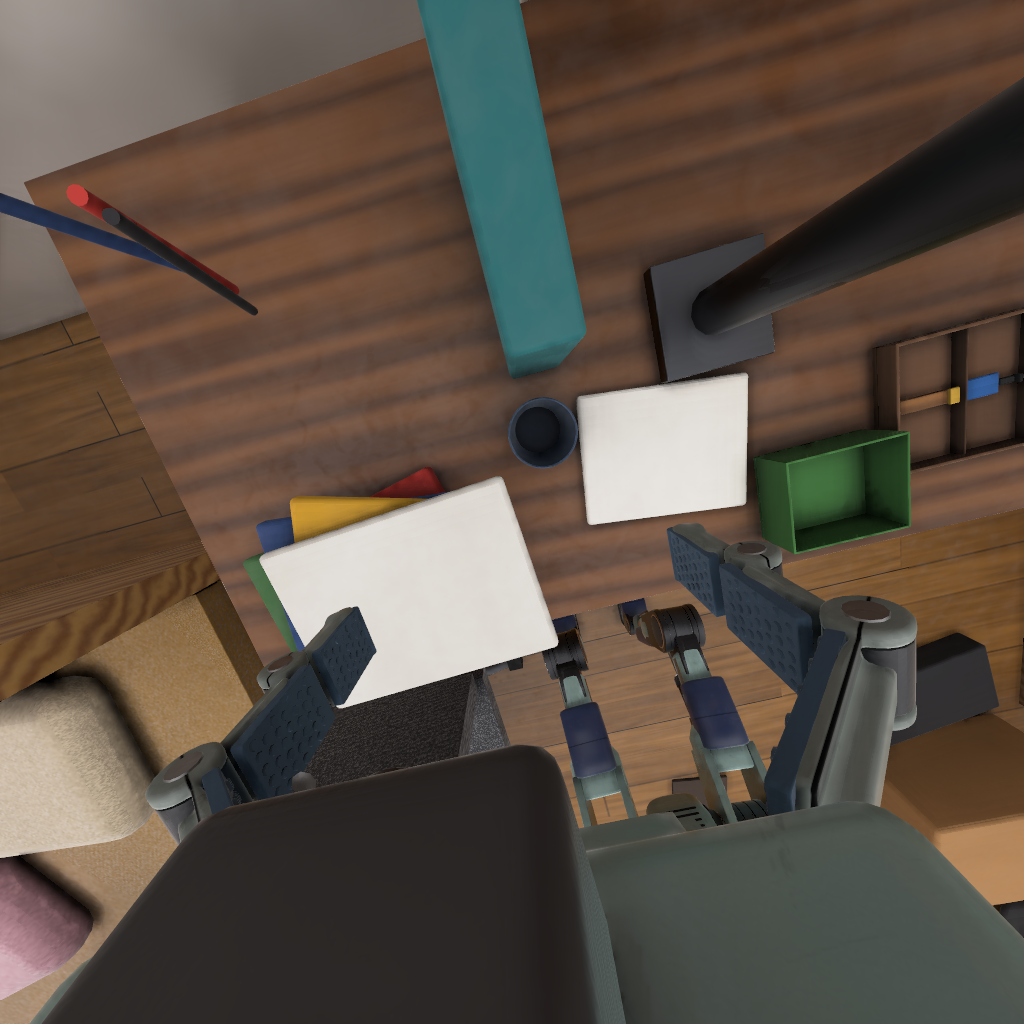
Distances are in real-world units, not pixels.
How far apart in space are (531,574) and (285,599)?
0.26 meters

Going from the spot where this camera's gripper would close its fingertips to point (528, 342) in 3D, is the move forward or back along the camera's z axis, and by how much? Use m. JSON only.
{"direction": "forward", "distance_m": 0.104}

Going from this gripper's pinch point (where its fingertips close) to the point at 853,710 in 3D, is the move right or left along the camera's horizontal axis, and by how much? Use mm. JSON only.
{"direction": "right", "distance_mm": 62}

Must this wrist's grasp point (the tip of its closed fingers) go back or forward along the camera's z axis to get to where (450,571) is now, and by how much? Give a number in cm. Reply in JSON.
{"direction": "forward", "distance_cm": 22.6}

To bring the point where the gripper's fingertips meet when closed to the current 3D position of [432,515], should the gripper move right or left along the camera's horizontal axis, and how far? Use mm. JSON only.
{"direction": "left", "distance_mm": 81}

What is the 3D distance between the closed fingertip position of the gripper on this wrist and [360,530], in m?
0.27

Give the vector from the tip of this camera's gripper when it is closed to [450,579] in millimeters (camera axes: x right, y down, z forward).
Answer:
(-66, 35, 229)

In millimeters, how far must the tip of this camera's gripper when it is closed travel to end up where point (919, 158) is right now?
280

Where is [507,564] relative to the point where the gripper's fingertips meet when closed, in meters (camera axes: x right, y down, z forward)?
(-0.006, 0.019, 0.224)

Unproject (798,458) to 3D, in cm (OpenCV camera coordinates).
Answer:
(31.3, -5.8, 41.5)

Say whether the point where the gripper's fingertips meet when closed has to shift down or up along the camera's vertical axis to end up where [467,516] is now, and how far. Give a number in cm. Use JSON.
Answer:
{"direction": "up", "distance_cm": 3.1}

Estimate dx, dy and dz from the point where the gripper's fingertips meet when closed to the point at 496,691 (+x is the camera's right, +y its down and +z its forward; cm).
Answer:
(-6.1, 65.1, 128.2)

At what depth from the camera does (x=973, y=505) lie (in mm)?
483

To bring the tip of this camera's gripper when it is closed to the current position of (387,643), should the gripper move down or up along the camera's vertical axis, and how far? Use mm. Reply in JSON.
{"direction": "down", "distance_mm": 109}

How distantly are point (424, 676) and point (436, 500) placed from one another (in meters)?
0.20

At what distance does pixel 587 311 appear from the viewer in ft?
1.41

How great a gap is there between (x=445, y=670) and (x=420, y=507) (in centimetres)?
18.8

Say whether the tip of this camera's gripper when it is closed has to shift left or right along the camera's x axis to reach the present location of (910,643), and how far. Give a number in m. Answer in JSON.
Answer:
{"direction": "right", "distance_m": 0.081}

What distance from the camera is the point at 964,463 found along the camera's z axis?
0.47 metres

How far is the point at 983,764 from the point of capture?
1.30 metres
